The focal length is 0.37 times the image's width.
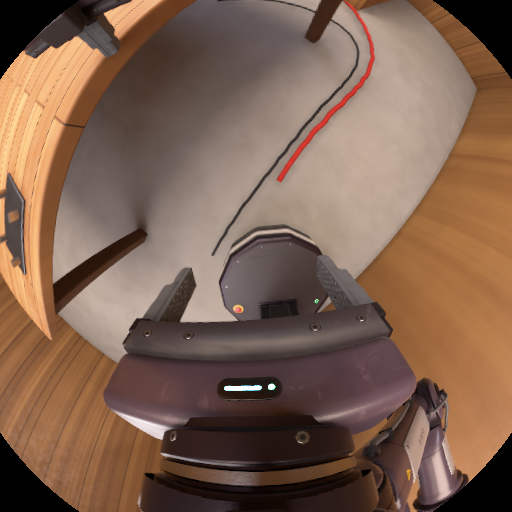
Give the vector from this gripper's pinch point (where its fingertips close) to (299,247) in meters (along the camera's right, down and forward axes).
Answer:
(0.175, -0.048, 0.573)

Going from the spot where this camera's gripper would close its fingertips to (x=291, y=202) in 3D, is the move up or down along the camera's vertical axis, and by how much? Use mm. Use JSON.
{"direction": "up", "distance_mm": 286}

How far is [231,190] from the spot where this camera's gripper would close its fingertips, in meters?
0.811

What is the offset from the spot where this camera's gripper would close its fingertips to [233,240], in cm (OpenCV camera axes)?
(-11.9, -9.6, 83.1)

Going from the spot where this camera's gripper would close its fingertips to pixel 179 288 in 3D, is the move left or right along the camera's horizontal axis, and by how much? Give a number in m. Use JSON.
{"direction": "left", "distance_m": 0.056}

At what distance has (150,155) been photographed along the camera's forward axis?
791 millimetres

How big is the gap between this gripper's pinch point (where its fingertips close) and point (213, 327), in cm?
9.4

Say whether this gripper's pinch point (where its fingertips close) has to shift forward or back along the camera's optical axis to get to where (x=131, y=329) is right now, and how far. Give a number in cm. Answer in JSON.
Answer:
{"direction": "back", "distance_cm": 8.1}

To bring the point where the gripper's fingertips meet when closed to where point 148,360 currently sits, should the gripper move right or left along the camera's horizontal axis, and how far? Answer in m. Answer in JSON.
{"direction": "left", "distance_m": 0.039}

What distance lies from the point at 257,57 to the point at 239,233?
39.64 inches

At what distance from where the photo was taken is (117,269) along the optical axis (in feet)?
3.467

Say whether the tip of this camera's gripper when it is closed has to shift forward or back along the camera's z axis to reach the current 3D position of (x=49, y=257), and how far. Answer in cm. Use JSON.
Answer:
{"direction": "forward", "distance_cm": 5.1}

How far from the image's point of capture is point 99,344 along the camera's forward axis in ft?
4.718

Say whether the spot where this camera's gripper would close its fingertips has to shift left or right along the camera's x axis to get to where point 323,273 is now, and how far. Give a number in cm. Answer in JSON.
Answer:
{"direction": "right", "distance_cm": 5.5}

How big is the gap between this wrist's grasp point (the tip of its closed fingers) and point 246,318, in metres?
0.773

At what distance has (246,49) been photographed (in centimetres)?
55.7

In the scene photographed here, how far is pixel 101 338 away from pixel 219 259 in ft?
5.655

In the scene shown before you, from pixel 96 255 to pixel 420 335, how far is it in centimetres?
141.0

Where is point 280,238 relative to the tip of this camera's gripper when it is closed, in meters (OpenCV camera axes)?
(0.096, -0.082, 0.560)

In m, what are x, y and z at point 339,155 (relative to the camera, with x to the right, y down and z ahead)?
(0.435, -0.524, 0.813)
